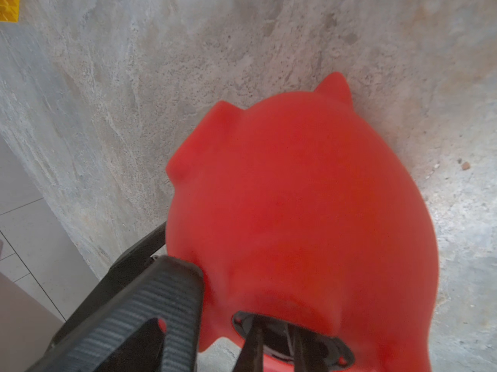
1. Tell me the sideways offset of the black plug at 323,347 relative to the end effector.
Roughly 0.5 in to the right for the black plug at 323,347.
